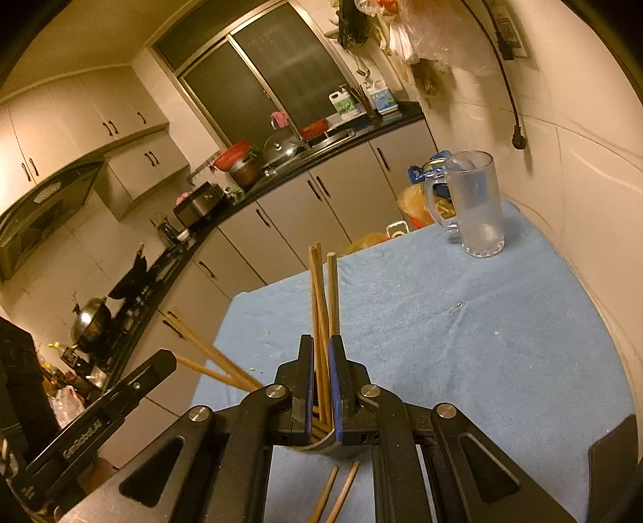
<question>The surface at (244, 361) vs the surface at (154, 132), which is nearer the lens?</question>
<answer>surface at (244, 361)</answer>
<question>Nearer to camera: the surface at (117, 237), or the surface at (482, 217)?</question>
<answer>surface at (482, 217)</answer>
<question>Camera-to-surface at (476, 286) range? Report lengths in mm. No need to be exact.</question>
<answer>298</answer>
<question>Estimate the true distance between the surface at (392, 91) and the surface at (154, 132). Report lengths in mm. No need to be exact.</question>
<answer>1790</answer>
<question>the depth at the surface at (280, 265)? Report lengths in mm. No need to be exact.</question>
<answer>1705</answer>
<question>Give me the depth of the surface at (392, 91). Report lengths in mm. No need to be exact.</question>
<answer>1189</answer>
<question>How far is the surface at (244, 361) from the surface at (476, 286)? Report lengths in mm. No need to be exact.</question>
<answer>419</answer>
